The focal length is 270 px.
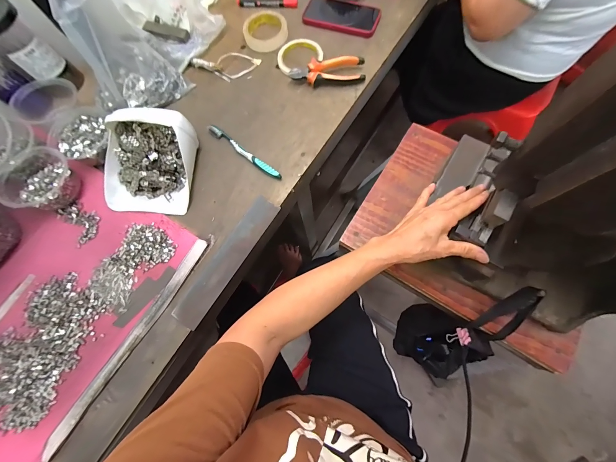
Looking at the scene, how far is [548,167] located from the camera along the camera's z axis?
0.840 ft

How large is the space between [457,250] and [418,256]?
0.172 feet

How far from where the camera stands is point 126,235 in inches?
18.37

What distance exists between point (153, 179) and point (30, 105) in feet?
1.11

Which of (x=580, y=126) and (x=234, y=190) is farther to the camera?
(x=234, y=190)

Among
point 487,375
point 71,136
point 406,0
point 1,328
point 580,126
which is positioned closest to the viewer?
point 580,126

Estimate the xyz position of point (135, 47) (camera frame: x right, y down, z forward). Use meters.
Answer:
(-0.358, -0.382, 0.552)

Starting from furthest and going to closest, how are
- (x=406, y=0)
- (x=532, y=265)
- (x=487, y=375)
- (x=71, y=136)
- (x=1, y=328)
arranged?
1. (x=487, y=375)
2. (x=406, y=0)
3. (x=71, y=136)
4. (x=1, y=328)
5. (x=532, y=265)

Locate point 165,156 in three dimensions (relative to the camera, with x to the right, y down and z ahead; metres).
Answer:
(-0.257, -0.135, 0.479)

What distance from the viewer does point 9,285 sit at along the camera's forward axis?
1.515 feet

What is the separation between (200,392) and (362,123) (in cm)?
132.5

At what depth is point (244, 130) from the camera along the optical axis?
53.1 cm

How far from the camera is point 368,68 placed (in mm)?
556

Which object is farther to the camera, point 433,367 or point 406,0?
point 406,0

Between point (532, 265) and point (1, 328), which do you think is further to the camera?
point (1, 328)

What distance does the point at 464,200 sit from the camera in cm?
37.5

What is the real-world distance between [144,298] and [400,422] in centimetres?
50.6

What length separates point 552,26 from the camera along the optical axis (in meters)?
0.56

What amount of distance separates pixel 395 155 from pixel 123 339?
583 millimetres

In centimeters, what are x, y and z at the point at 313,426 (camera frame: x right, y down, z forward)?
(0.6, 22.1, 30.0)

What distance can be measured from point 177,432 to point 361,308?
40.8 centimetres

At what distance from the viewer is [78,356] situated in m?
0.41

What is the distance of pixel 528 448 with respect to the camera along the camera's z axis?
902 mm
